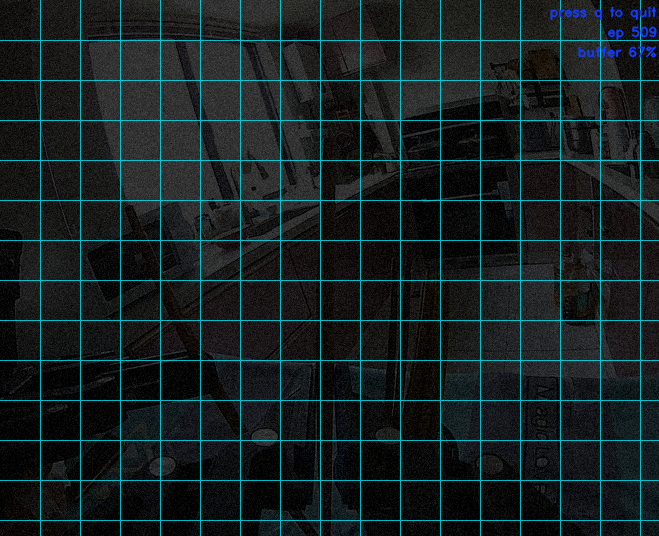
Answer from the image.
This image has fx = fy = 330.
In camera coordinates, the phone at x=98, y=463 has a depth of thirty-four centimetres.
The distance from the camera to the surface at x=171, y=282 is ninety-nine centimetres.
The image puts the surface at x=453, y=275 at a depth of two hundred twenty-seven centimetres.
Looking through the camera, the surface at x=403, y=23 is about two hundred fifteen centimetres away.
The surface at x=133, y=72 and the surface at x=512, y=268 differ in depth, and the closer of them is the surface at x=133, y=72.
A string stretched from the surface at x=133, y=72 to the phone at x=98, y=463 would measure one hundred eighty centimetres.
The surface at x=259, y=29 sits one hundred ninety-eight centimetres from the camera.
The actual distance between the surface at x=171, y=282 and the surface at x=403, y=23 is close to two hundred sixty-eight centimetres.
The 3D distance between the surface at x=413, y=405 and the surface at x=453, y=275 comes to two hundred twenty-two centimetres.
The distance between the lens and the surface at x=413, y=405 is twenty-one centimetres.
